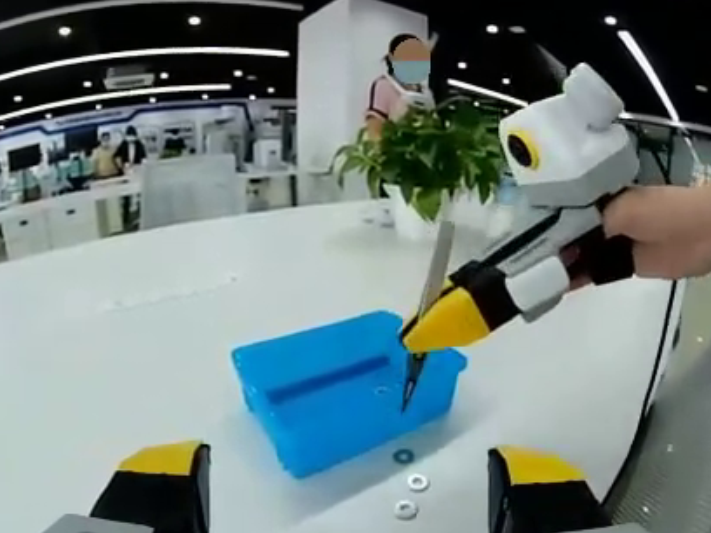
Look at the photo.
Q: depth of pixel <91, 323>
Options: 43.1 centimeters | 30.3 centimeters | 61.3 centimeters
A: 43.1 centimeters
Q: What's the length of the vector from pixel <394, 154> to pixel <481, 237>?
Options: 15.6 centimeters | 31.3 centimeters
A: 31.3 centimeters
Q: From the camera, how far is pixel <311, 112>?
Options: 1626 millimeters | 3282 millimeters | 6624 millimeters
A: 3282 millimeters
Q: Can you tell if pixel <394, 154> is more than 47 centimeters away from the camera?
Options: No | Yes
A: Yes
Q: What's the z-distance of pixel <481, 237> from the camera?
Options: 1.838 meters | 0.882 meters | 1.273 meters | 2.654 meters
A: 0.882 meters
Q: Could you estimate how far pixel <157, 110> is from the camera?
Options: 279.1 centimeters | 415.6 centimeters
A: 415.6 centimeters
